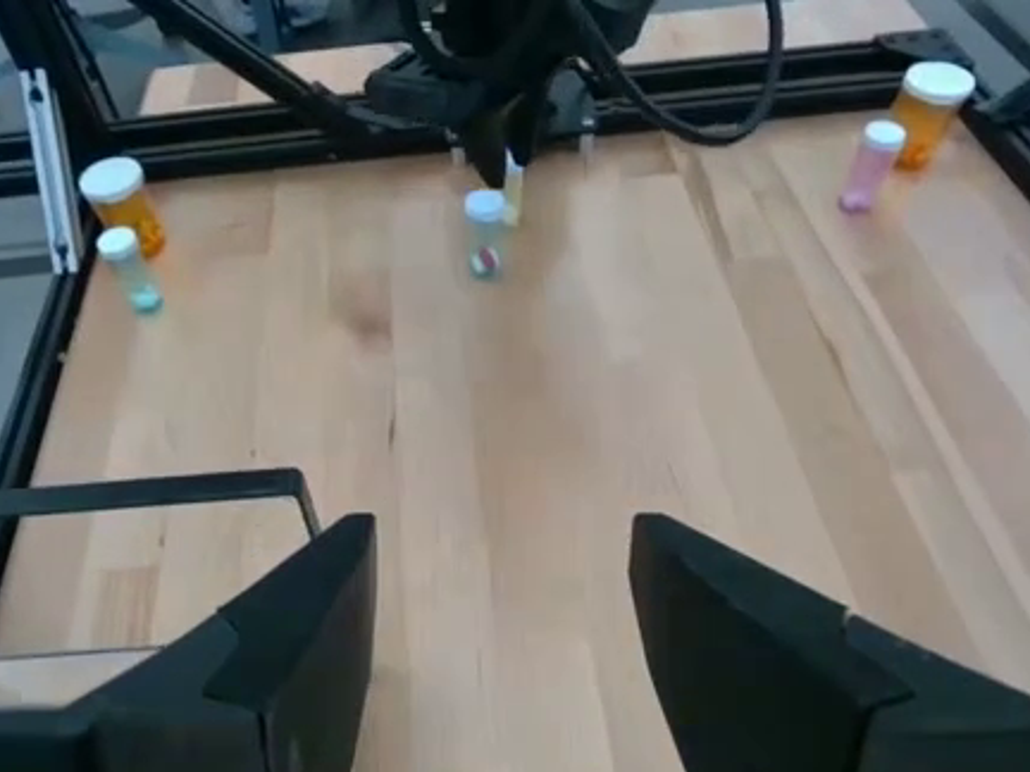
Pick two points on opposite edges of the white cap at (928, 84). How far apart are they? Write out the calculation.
True size: about 4.9 cm
Edges: (902, 84), (973, 84)
Size in the image = 973 - 902 = 71 px
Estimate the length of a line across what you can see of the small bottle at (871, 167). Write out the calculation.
True size: about 6.3 cm
Edges: (856, 210), (889, 122)
Size in the image = sqrt((889 - 856)^2 + (210 - 122)^2) = 94 px
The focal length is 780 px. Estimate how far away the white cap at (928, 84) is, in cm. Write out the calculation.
Depth = focal length * true size / size in the image = 780 * 4.9 / 71 = 53.8 cm
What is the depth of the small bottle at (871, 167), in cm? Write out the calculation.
Depth = focal length * true size / size in the image = 780 * 6.3 / 94 = 52.3 cm
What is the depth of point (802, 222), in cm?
57.7
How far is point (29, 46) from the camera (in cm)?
56.1
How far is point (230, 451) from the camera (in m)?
0.493
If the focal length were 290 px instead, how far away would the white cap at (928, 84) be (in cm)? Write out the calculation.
Depth = focal length * true size / size in the image = 290 * 4.9 / 71 = 20.0 cm
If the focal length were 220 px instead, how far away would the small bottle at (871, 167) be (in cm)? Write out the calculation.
Depth = focal length * true size / size in the image = 220 * 6.3 / 94 = 14.7 cm
